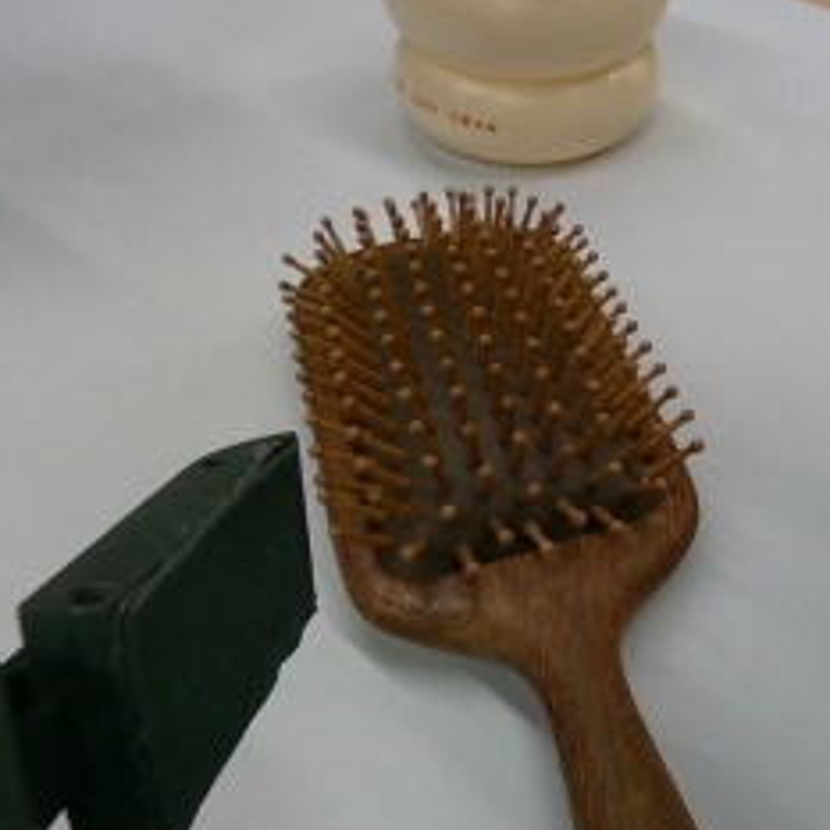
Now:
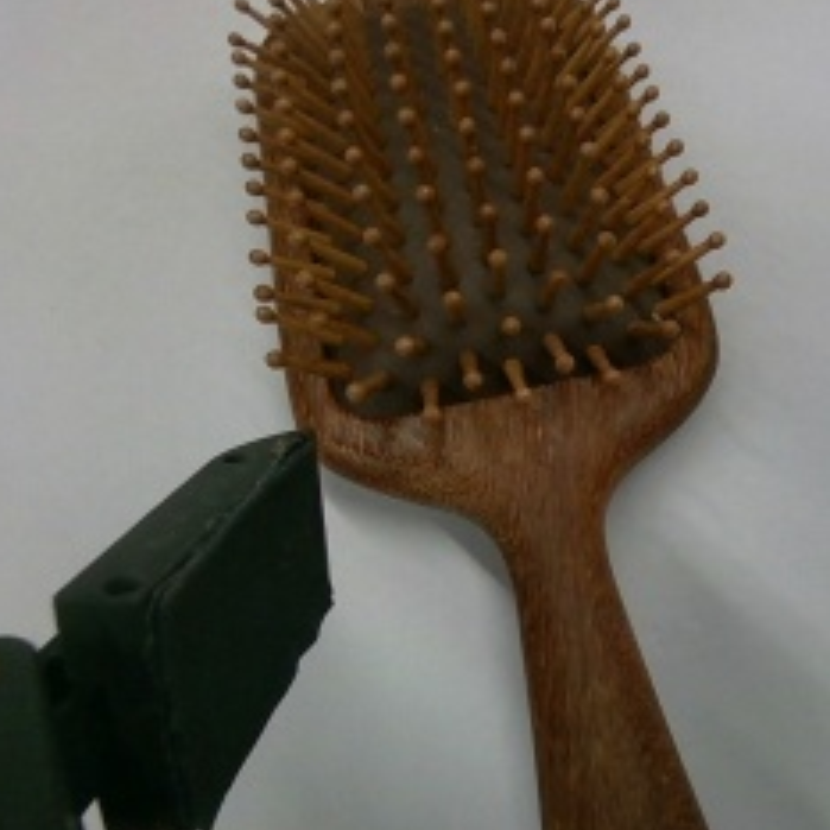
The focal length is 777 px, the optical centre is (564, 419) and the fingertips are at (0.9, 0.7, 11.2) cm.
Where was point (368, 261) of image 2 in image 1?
[406, 449]
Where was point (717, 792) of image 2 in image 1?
out of view
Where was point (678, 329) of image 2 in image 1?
[666, 486]
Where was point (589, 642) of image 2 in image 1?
[622, 758]
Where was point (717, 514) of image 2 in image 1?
[715, 646]
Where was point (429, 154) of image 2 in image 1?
[454, 363]
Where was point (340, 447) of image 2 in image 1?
[389, 607]
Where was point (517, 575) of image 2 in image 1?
[551, 706]
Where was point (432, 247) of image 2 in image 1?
[465, 433]
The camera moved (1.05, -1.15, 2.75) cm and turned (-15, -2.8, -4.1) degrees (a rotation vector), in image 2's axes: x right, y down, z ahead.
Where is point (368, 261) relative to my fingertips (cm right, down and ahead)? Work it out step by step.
Match in image 1: (406, 449)
Lens distortion: small
With the camera's turn undone = (406, 449) rotated by (15, 2.8, 4.1) degrees = (447, 233)
Disparity in x = 447 - 368 = 79 px
Pixels from centre = 447 - 564 = -117 px
Depth = (focal length * move right - pixels from centre * move ahead) / disparity = (777 * 1.05 - (-117) * 2.75) / 79 = (815.85 - (-321.75)) / 79 = 1137.6 / 79 = 14.4 cm
Right of the camera = (x - centre x) * depth / focal length = (368 - 564) * 14.4 / 777 = -3.6 cm
Down from the camera = (y - centre y) * depth / focal length = (261 - 419) * 14.4 / 777 = -2.9 cm
Offset = (right, down, depth) - fingertips = (-3.6, -2.9, 14.4) - (0.9, 0.7, 11.2) = (-4.5, -3.6, 3.2) cm
If I closed now, would that point be between the fingertips? no
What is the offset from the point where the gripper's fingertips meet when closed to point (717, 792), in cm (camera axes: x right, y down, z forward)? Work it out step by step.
Match in image 1: out of view, so can't triangulate
Estimated depth ≈ 12.9 cm
Right of the camera = (x - centre x) * depth / focal length = (717 - 564) * 12.9 / 777 = 2.5 cm
Down from the camera = (y - centre y) * depth / focal length = (792 - 419) * 12.9 / 777 = 6.2 cm
Offset = (right, down, depth) - fingertips = (2.5, 6.2, 12.9) - (0.9, 0.7, 11.2) = (1.6, 5.5, 1.7) cm
If I closed now, would that point be between the fingertips? no
